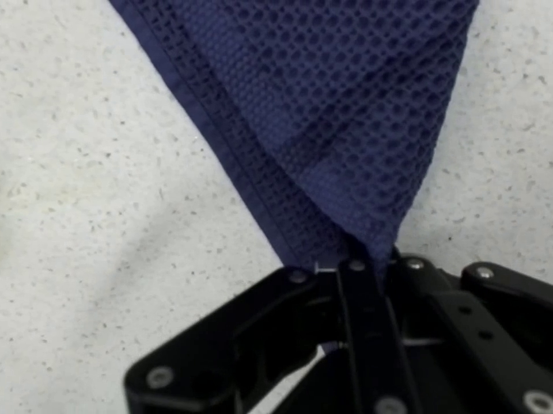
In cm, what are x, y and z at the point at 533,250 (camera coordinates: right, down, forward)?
(10.2, 1.8, 16.6)

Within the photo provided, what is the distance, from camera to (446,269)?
0.173 meters

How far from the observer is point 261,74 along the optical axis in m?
0.155

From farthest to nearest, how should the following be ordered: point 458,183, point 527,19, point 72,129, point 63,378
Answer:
point 63,378 → point 72,129 → point 458,183 → point 527,19

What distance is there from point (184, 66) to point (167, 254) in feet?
0.282

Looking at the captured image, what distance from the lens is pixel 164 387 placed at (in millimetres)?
82

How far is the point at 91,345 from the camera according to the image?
230 millimetres

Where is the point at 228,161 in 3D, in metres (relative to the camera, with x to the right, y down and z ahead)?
(-0.020, -0.019, 0.173)

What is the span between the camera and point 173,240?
0.196m

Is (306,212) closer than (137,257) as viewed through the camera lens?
Yes

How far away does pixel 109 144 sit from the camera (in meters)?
0.186

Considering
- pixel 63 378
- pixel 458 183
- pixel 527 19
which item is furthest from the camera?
pixel 63 378

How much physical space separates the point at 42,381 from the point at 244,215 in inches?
6.60

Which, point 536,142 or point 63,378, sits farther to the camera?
point 63,378

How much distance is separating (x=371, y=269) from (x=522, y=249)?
0.085 metres

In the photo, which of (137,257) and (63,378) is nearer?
(137,257)

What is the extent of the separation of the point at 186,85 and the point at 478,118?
112 millimetres

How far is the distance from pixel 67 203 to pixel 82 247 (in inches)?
0.90

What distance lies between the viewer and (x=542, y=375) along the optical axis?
0.074 metres

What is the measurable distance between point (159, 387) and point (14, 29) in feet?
0.548

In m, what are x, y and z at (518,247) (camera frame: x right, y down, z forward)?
(0.097, 0.016, 0.167)

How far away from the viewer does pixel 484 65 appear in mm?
146

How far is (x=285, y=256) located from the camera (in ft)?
0.595
